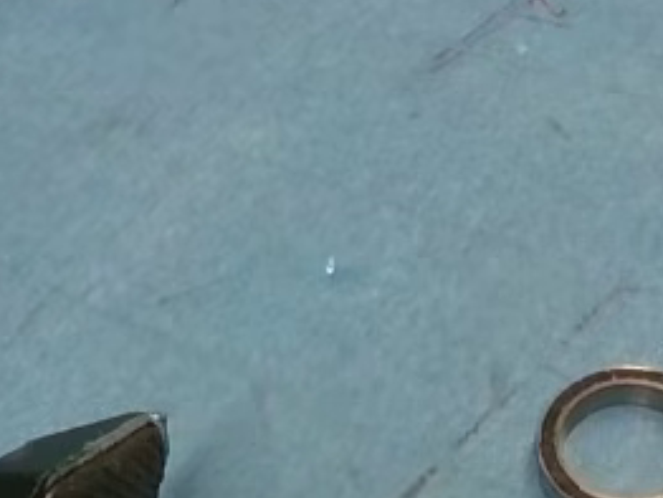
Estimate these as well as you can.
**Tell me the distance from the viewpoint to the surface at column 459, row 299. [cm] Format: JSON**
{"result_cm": 12.7}

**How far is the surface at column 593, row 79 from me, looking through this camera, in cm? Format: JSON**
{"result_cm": 15.4}

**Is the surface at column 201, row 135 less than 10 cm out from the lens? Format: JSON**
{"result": false}

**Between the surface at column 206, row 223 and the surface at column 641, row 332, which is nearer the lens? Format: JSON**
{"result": "surface at column 641, row 332"}

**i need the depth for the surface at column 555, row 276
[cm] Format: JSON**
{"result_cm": 12.6}

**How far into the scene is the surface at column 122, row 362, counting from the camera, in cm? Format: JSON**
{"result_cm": 13.1}

